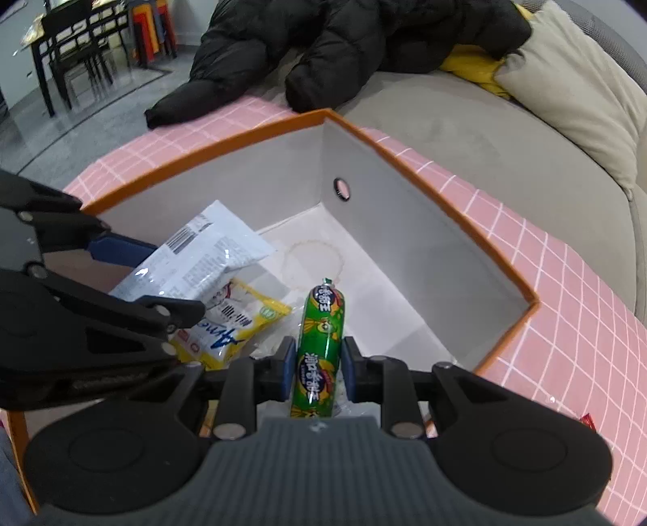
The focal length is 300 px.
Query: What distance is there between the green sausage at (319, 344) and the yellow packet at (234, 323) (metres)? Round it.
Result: My estimate is 0.09 m.
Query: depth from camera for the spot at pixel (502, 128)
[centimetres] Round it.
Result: 42 cm or so.
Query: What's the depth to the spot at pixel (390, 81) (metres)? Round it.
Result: Close to 0.49 m.
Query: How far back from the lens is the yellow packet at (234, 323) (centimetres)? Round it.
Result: Somewhere near 20 cm.
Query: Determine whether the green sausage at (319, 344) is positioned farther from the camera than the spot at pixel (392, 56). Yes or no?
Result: No
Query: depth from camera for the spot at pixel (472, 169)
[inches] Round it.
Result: It's roughly 14 in from the lens.
